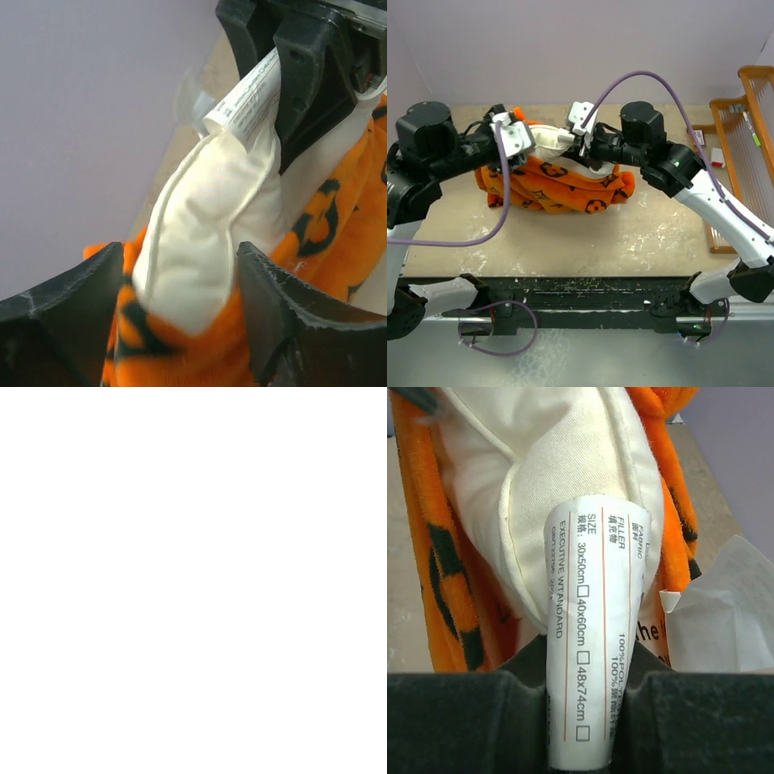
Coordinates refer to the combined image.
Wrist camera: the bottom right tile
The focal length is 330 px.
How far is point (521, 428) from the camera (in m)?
0.106
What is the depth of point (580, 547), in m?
0.074
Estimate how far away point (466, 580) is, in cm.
13.0
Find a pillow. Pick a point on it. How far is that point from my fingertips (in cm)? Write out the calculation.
Where the fingertips would meet: pixel (588, 612), depth ≈ 15.0 cm
Pillow: pixel (551, 447), depth ≈ 10.0 cm
Forward = object depth - fingertip depth = 10.0 - 15.0 = -5.0 cm
Right of the fingertips ≈ -1.1 cm
Down from the fingertips ≈ -5.6 cm
Distance = √(forward² + right² + down²) = √((-5.0)² + (-1.1)² + (-5.6)²) = 7.6 cm
